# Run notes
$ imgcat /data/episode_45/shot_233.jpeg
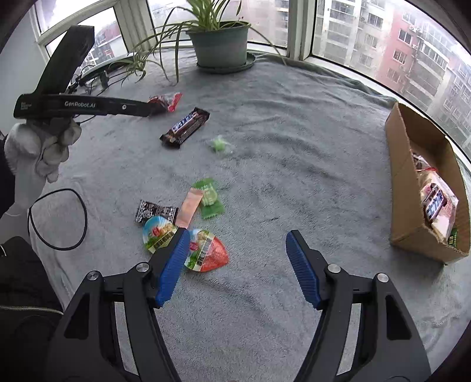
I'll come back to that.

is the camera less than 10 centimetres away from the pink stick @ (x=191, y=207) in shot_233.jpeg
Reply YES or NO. NO
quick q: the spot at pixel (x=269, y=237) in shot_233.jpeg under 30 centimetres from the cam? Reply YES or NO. YES
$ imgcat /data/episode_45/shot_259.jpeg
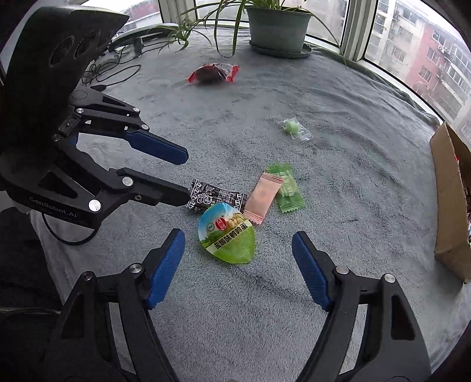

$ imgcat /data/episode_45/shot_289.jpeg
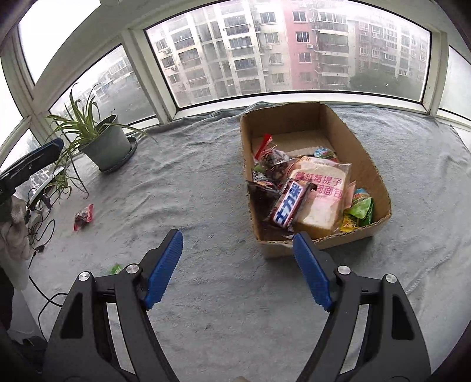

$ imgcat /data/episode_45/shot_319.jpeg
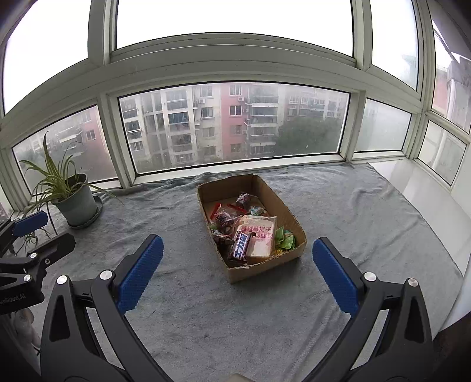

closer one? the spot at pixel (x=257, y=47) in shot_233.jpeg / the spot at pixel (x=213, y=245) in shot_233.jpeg the spot at pixel (x=213, y=245) in shot_233.jpeg
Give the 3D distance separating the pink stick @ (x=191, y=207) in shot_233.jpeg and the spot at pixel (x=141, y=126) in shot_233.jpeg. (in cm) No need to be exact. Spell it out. twenty centimetres
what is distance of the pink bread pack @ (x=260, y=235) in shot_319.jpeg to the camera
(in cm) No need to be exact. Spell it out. thirty-four centimetres
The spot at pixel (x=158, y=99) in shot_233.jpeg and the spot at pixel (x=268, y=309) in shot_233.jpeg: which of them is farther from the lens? the spot at pixel (x=158, y=99) in shot_233.jpeg
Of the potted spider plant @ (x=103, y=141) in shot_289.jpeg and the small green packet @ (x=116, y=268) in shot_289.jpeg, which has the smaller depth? the small green packet
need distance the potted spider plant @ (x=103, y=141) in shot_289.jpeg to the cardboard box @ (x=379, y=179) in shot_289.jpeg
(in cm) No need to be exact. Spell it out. fifty-five centimetres
